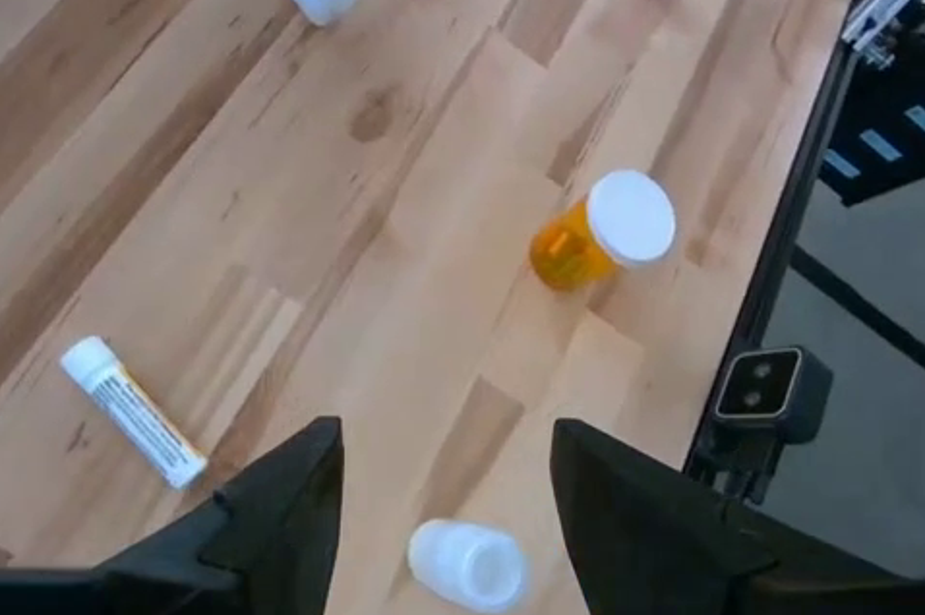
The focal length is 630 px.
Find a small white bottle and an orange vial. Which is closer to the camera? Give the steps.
Small white bottle: pixel (95, 370), depth ≈ 25.6 cm
Orange vial: pixel (612, 234), depth ≈ 29.0 cm
Compare the depths: 25.6 < 29.0
Answer: small white bottle
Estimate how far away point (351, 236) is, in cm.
31.9
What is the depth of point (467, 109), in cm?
35.5
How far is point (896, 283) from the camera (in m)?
1.578
